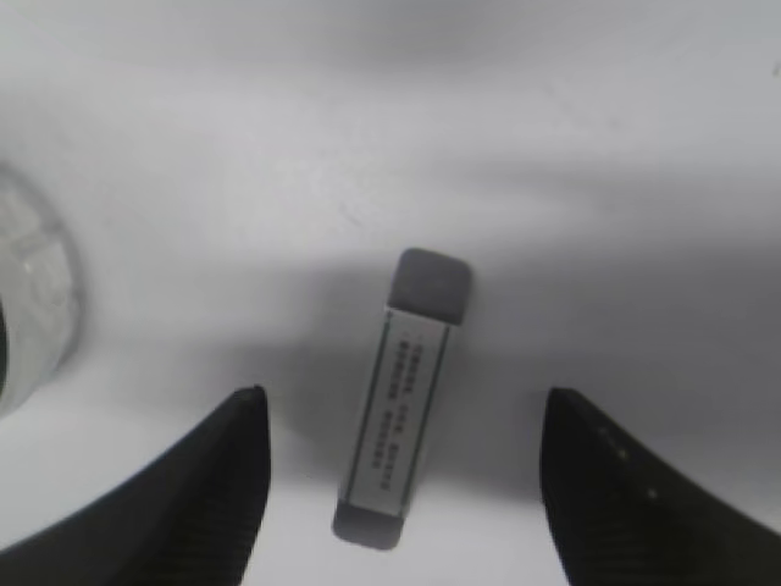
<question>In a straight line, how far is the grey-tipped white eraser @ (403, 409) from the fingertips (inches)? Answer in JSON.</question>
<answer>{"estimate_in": 0.3}</answer>
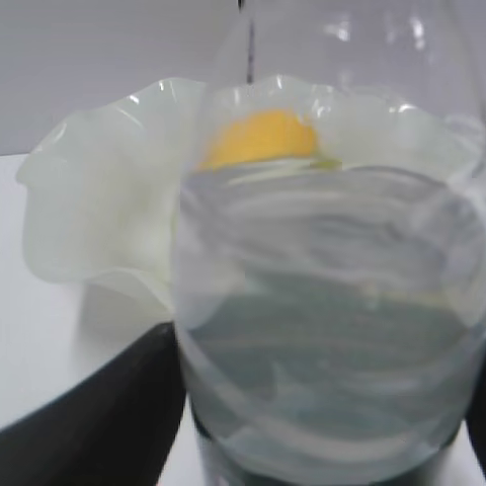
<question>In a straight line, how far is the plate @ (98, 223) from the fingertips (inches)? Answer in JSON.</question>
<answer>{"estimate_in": 6.0}</answer>
